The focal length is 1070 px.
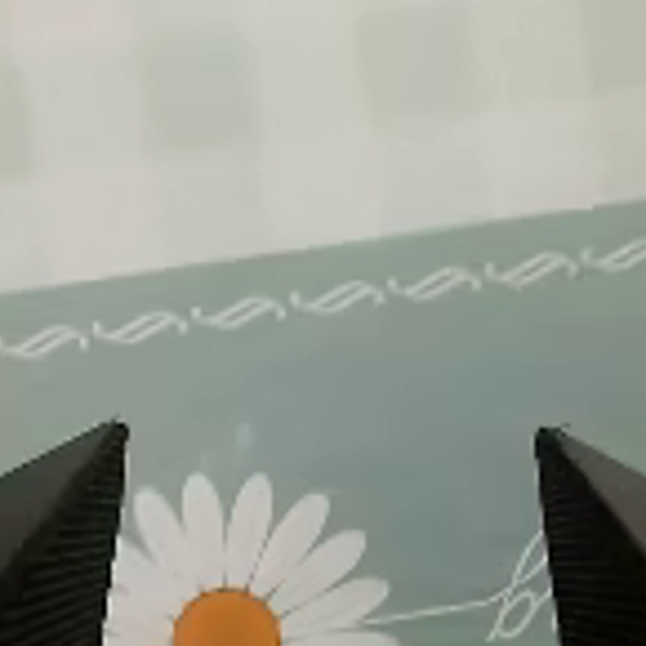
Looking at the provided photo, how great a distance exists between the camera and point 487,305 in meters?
0.369

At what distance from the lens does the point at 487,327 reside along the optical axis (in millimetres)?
370

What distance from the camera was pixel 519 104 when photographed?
364mm

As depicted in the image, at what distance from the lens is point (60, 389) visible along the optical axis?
1.191 ft

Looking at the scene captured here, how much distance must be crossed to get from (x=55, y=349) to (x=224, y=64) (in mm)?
112

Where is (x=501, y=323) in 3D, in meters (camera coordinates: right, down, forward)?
(0.062, 0.000, 0.370)

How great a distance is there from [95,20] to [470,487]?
20.4cm

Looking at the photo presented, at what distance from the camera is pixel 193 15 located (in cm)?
35.8

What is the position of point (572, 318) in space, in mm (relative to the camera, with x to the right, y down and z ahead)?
(87, -2, 371)

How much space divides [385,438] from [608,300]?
91 millimetres

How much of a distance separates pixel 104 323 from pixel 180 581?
0.092 m

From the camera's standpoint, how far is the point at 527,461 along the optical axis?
1.226 feet

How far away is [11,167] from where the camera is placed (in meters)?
0.359

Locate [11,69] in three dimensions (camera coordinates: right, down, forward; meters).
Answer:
(-0.104, -0.085, 0.357)

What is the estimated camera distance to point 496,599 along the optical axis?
1.234 ft

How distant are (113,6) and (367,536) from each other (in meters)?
0.200

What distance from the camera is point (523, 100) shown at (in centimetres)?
36.4

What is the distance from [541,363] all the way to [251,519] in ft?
0.373
